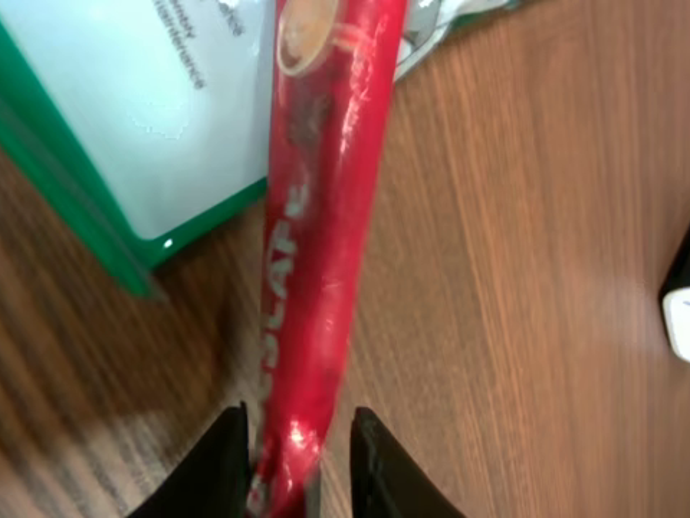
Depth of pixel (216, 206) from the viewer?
8.8 cm
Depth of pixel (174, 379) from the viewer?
9.9 cm
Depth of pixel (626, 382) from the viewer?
29.8 cm
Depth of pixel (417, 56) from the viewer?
11.3 cm
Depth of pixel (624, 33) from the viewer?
22.7 cm
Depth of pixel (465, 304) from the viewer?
17.0 cm
